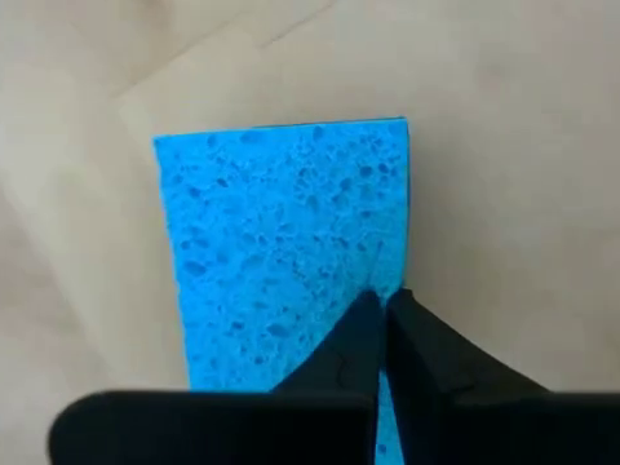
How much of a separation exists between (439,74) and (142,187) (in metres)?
0.086

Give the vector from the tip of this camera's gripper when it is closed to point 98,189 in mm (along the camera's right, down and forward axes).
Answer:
(-79, -32, 17)

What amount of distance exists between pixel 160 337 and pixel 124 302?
1.5 centimetres

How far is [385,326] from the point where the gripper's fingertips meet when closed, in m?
0.021

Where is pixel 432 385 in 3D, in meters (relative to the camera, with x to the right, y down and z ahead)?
(0.019, 0.024, 0.064)

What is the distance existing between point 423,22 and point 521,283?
6.9 cm

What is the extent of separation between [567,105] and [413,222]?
0.149 feet

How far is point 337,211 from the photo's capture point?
0.316ft

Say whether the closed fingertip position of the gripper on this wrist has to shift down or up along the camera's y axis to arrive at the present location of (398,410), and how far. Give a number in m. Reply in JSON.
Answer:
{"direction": "down", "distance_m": 0.018}

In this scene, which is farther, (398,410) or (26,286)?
(26,286)

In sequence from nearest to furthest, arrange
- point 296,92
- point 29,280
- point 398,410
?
point 398,410, point 296,92, point 29,280

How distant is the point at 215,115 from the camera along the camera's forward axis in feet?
0.374

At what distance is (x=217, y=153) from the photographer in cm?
9.9

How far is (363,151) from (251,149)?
0.026 m

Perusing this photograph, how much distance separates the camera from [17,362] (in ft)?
0.464

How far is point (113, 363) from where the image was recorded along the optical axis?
0.133 m

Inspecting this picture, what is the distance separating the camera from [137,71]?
11.7 cm

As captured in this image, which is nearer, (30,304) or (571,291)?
(571,291)

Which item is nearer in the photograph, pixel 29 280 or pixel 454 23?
pixel 454 23

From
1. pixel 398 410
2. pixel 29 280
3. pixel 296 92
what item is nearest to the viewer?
pixel 398 410

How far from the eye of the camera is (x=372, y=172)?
3.69 inches

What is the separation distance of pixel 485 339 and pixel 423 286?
0.021m

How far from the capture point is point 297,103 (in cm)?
10.9

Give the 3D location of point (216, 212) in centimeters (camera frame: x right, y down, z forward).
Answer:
(-2.2, -0.5, 10.1)

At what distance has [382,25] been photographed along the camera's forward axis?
0.332 feet

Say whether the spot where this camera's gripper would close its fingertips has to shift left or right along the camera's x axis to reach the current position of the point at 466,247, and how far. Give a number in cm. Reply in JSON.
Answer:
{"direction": "right", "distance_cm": 2.3}

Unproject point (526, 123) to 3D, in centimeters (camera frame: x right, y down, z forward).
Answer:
(5.2, -2.6, 9.7)
